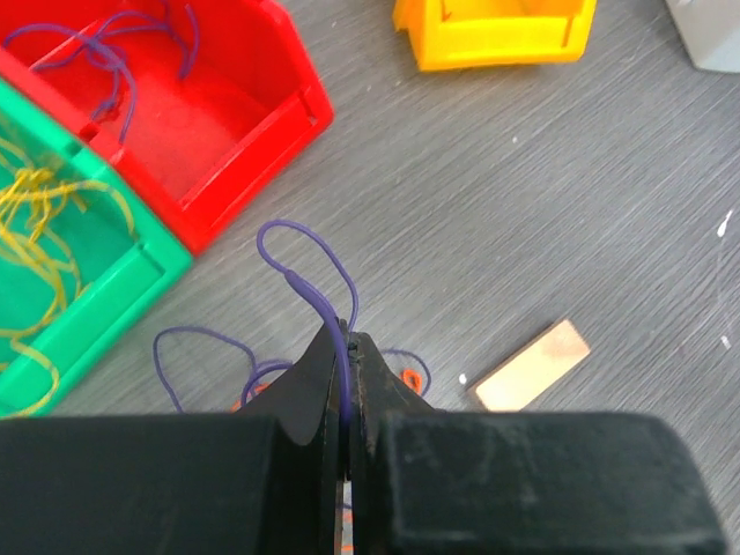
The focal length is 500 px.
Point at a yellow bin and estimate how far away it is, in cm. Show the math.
Position in the image: (467, 34)
Opposite edges: (409, 35), (587, 35)
Size in the image = 587 - 409 = 178 px
True size ≈ 12.2 cm
Distance from the camera = focal length * true size / size in the image = 500 * 12.2 / 178 = 34.3 cm
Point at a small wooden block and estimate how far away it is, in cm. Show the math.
Position in the image: (556, 352)
Opposite edges: (518, 352), (546, 387)
Size in the image = sqrt((546 - 518)^2 + (387 - 352)^2) = 45 px
True size ≈ 2.5 cm
Distance from the camera = focal length * true size / size in the image = 500 * 2.5 / 45 = 27.8 cm
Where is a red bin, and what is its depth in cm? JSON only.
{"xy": [226, 121], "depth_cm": 31.7}
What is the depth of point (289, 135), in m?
0.283
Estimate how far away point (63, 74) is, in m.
0.306
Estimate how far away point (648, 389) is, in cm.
31.1
